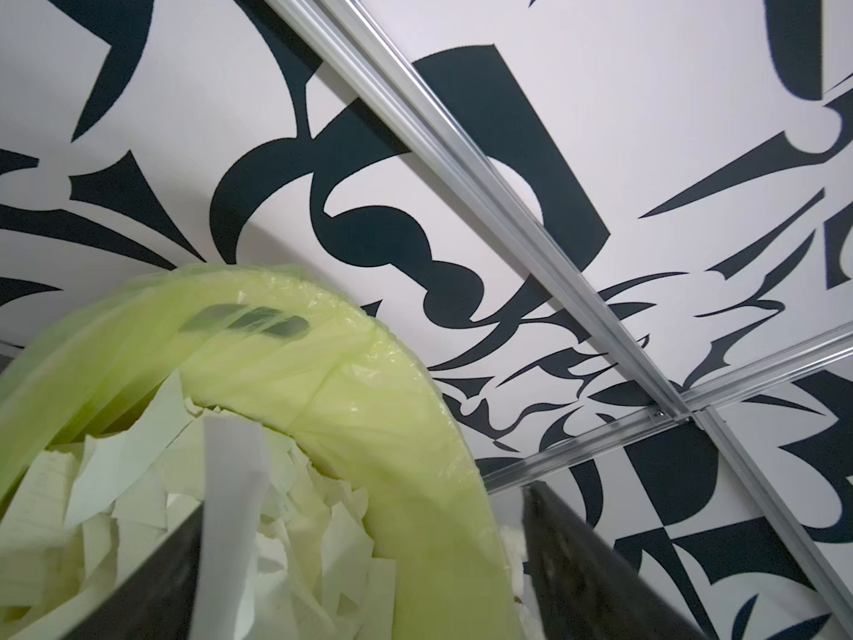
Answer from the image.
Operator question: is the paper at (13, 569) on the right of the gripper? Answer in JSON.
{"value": false}
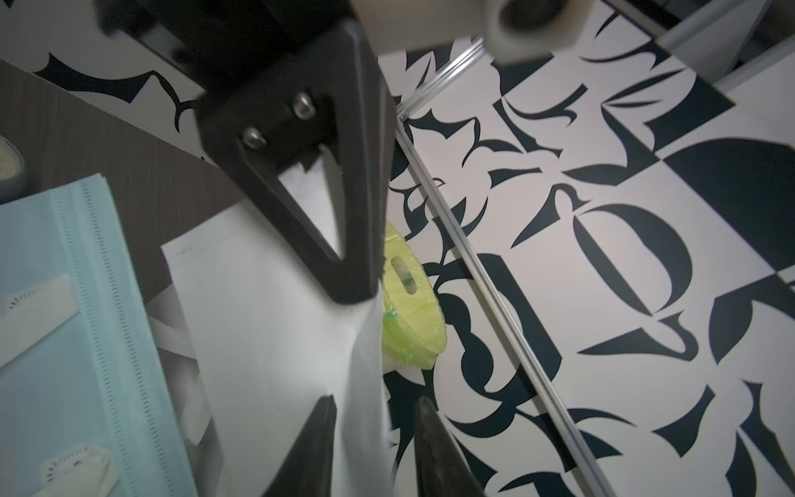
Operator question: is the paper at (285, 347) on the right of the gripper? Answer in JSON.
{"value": false}
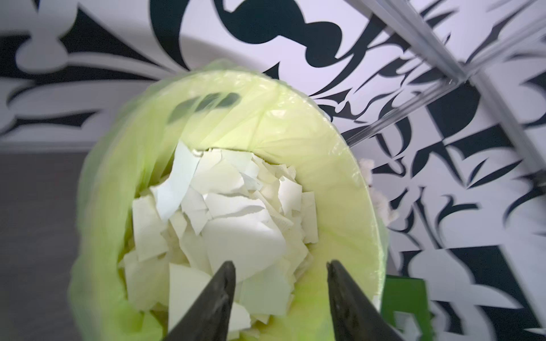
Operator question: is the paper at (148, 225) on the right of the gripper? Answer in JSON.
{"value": false}
